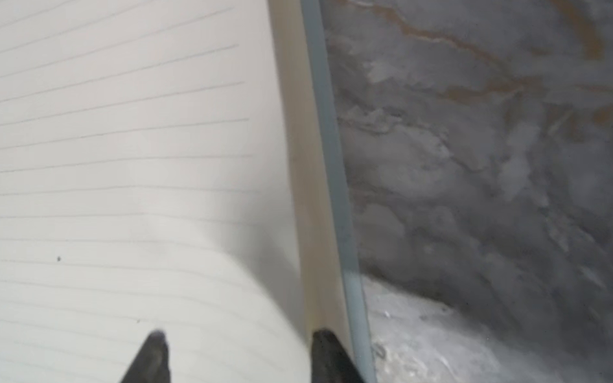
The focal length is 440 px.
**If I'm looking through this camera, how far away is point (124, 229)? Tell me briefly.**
The camera is separated from point (124, 229) by 135 mm.

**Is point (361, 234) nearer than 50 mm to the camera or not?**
No.

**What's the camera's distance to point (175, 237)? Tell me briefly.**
The picture puts point (175, 237) at a depth of 130 mm.

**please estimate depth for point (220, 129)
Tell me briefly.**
From the lens, point (220, 129) is about 116 mm away.

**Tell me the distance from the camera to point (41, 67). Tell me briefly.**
Point (41, 67) is at a depth of 131 mm.

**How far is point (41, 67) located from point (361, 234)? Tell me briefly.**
As the crow flies, point (41, 67) to point (361, 234) is 113 mm.

